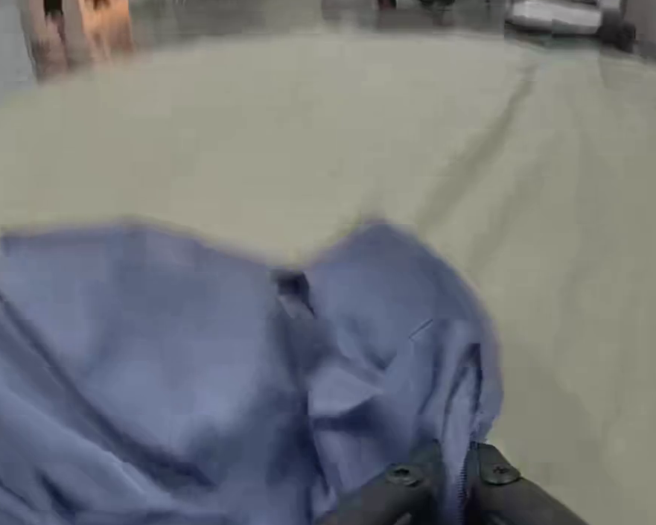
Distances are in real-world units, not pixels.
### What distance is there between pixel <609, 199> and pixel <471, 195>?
0.117 meters or so.

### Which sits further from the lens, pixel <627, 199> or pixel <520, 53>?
Looks like pixel <520, 53>.

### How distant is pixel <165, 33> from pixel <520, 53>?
I get 4.635 meters.

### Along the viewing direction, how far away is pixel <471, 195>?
Close to 0.309 meters.

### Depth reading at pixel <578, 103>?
I'd say 0.437 meters.

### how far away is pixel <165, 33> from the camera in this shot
Roughly 4.115 meters.

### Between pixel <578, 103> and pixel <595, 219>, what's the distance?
Straight line: 0.262 meters.

